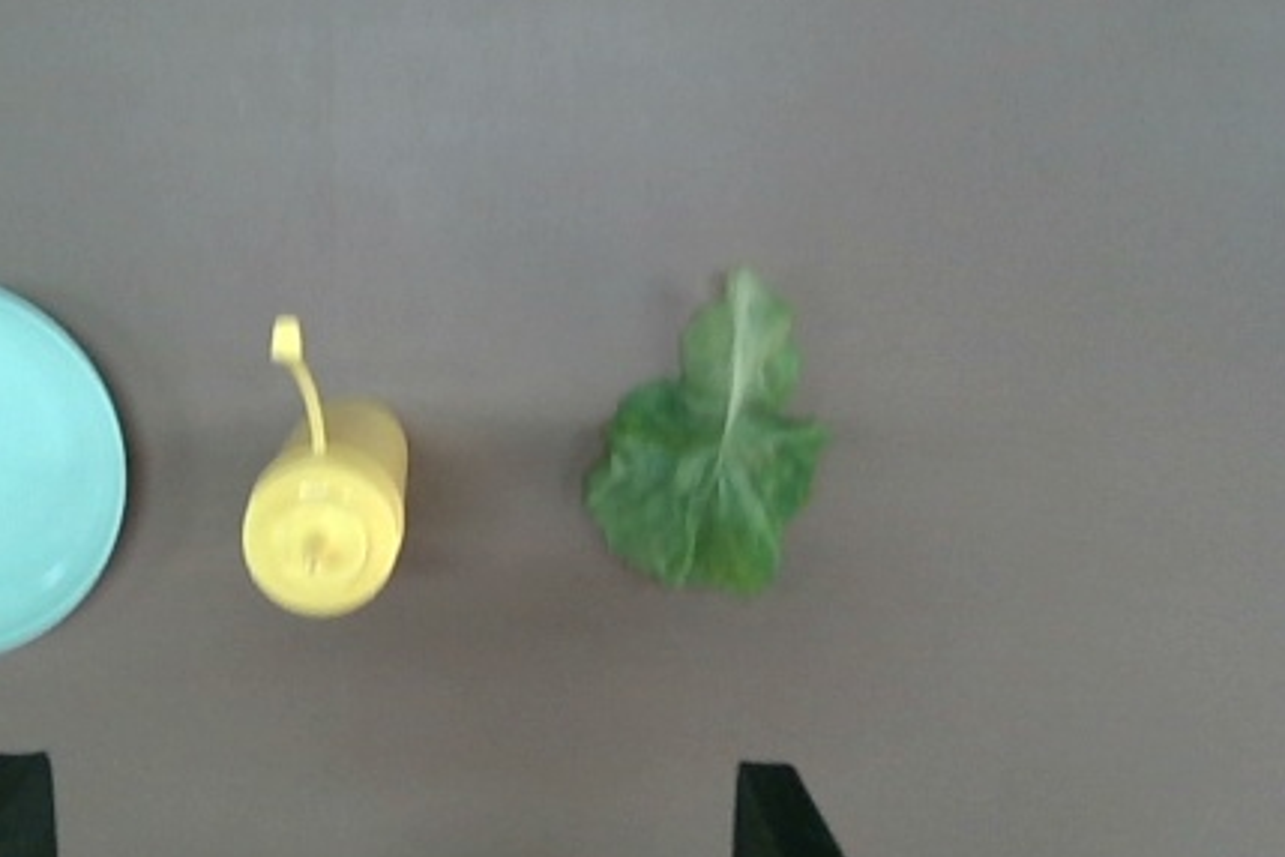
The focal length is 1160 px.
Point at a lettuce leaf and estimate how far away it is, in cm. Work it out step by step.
Pixel: (714, 456)
Edges: (657, 580), (778, 296)
Size in pixels = √((778 - 657)² + (580 - 296)²) = 309 px
True size ≈ 16.2 cm
Depth = focal length · true size / size in pixels = 1160 · 16.2 / 309 = 60.8 cm
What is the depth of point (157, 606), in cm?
62.7
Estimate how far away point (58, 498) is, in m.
0.61
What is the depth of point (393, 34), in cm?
59.1
